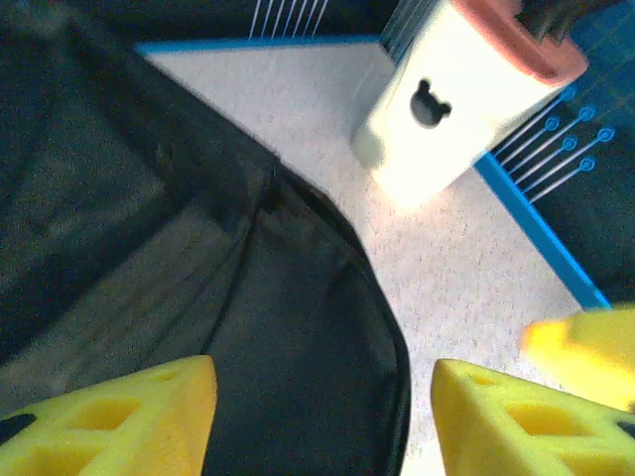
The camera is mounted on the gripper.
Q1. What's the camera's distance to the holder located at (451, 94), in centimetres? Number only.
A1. 35.8

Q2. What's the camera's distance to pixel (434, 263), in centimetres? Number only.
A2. 44.7

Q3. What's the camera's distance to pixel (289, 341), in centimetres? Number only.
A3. 28.1

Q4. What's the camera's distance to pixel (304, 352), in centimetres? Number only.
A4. 27.9

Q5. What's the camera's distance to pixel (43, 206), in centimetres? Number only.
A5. 22.0

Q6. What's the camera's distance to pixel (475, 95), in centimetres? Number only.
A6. 34.3

